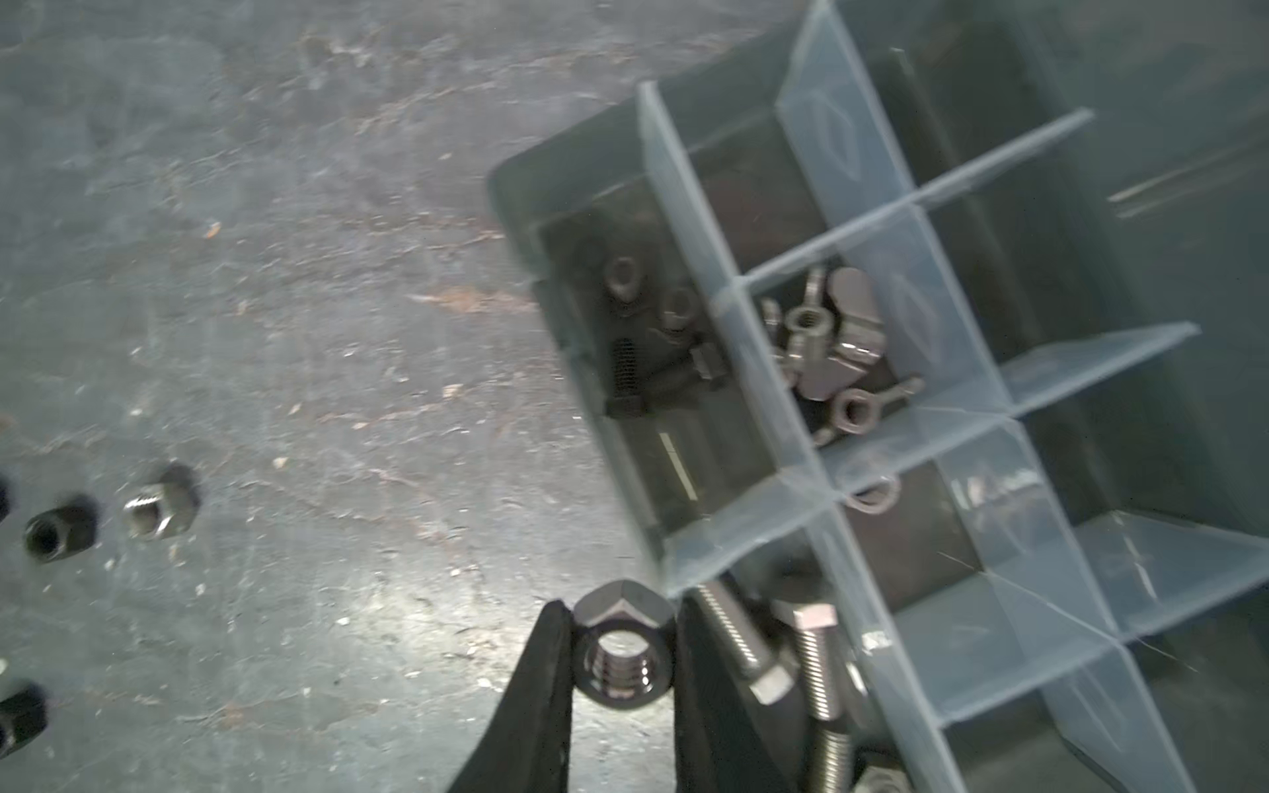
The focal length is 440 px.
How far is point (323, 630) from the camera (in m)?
0.208
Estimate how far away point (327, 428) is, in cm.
21.2
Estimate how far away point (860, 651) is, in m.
0.188
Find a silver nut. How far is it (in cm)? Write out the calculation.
Location: (160, 505)
Edge pixels: (153, 484), (166, 537)
Size in pixels = √((166 - 153)² + (537 - 484)²) = 55 px
Real size ≈ 2.4 cm
Distance from the camera = focal length · real size / size in pixels = 440 · 2.4 / 55 = 19.2 cm
